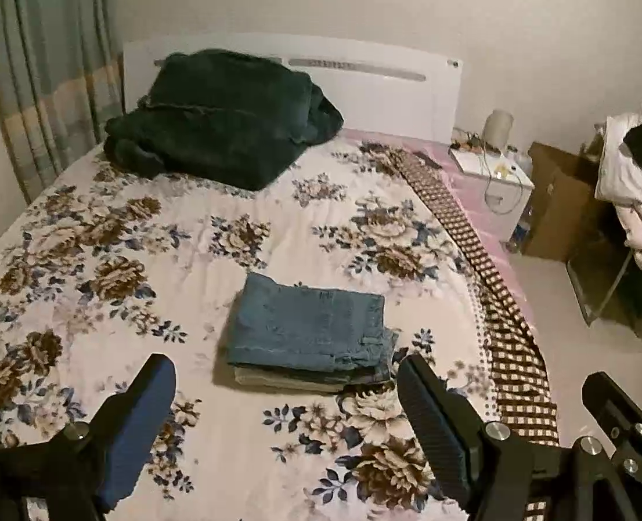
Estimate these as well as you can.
Kindly provide the distance between the bedspread at (x=224, y=449) and the spot at pixel (x=572, y=259). (Unit: cm)
237.3 centimetres
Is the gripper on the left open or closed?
The gripper is open.
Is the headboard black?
No, the headboard is white.
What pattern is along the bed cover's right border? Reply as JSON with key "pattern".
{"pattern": "checkered"}
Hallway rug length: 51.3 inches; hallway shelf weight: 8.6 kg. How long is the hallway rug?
The hallway rug is 51.3 inches long.
